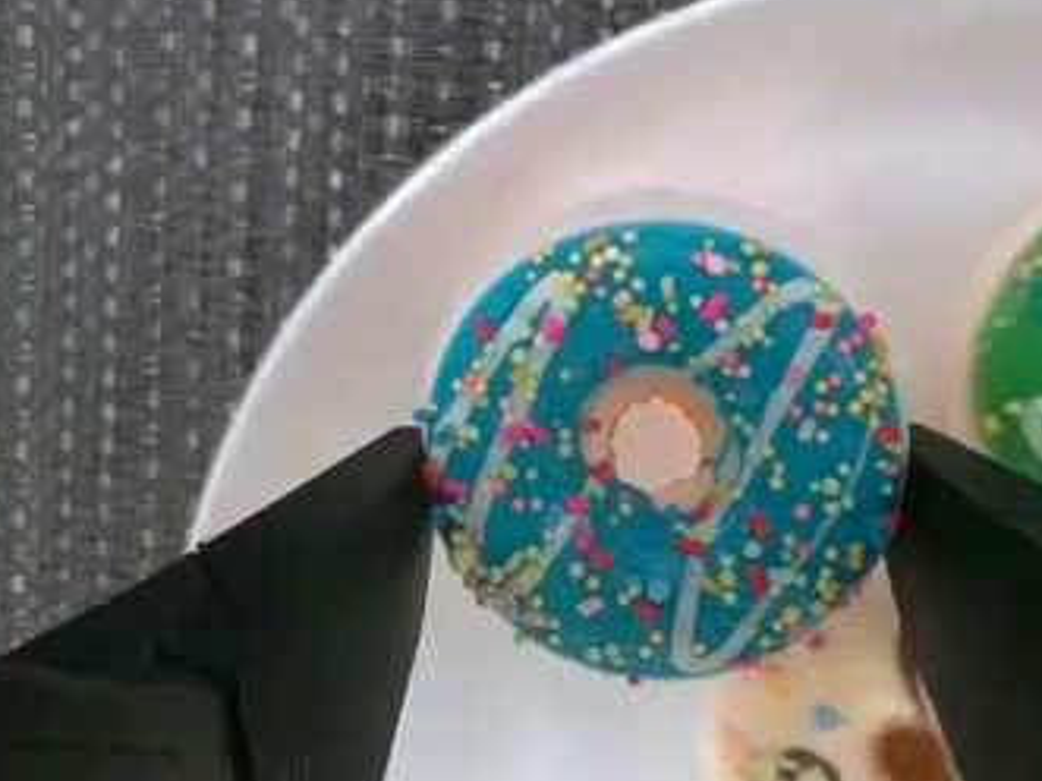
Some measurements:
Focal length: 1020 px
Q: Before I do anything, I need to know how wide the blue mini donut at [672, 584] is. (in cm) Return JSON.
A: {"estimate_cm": 4.3}
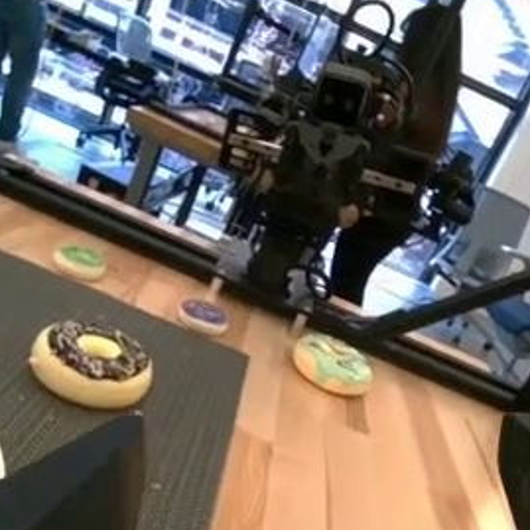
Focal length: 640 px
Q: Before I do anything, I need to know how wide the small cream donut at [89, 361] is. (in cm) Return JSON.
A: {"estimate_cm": 7.8}
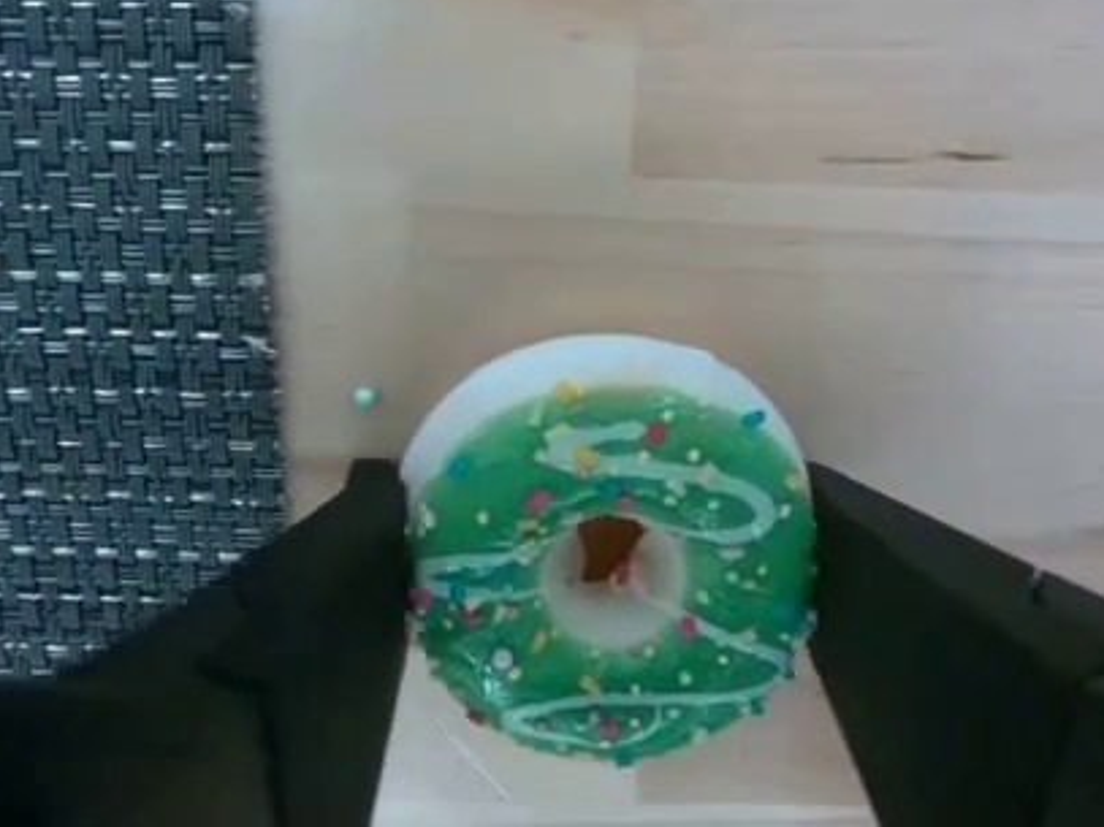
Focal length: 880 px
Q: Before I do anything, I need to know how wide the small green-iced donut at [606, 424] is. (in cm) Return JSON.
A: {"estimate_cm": 4.1}
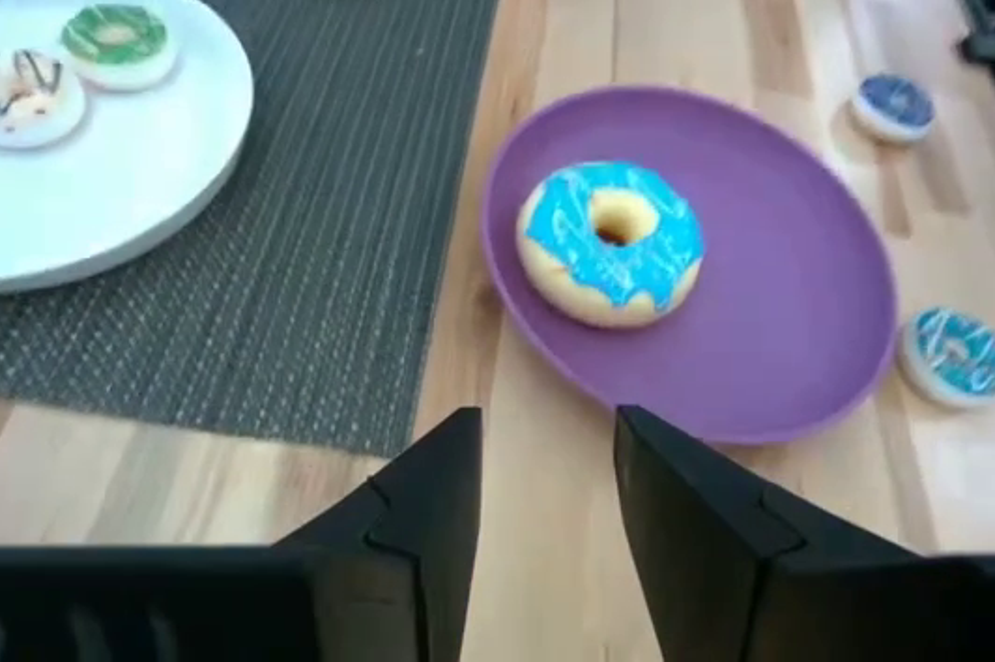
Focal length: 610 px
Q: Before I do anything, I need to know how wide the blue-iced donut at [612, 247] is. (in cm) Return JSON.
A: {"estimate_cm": 7.8}
